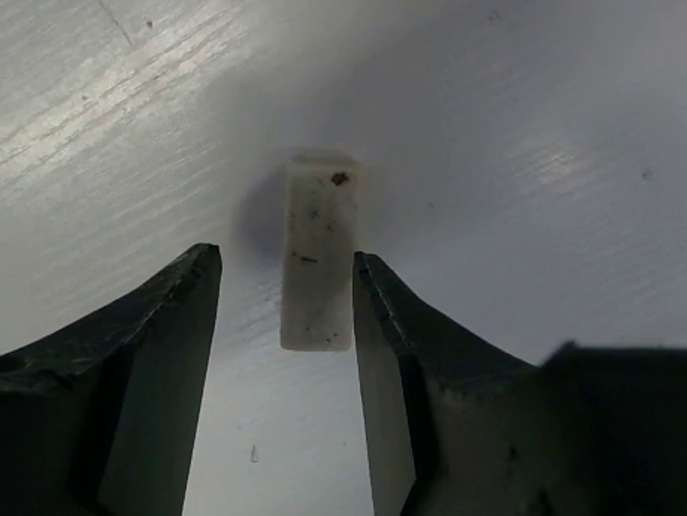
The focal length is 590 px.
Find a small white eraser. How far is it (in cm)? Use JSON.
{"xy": [321, 184], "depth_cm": 15.4}
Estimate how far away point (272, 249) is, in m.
0.168
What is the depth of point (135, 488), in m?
0.084
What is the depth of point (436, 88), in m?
0.155
